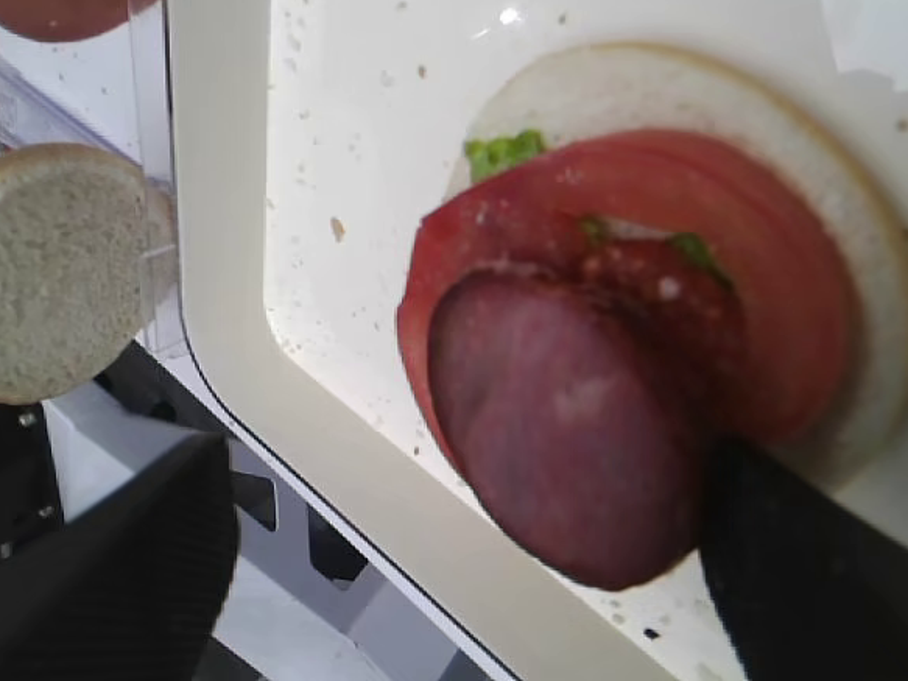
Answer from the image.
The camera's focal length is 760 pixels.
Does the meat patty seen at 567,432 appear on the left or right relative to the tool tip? Right
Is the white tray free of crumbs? No, crumbs are scattered on it.
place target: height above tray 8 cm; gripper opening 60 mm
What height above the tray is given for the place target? The place target's height above the tray is 8 cm.
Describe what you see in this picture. A white tray with a light rim holds a partly built sandwich on a pale bun, with red slices, bits of green and a dark reddish-brown round slice on top. Crumbs are scattered over the tray, and dark, blurry gripper fingers reach in from the bottom of the view. Another piece of bun sits in a clear container on the left.
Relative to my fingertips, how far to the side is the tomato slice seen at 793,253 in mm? 47 millimeters right
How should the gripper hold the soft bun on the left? Gently by its sides, without squashing it.
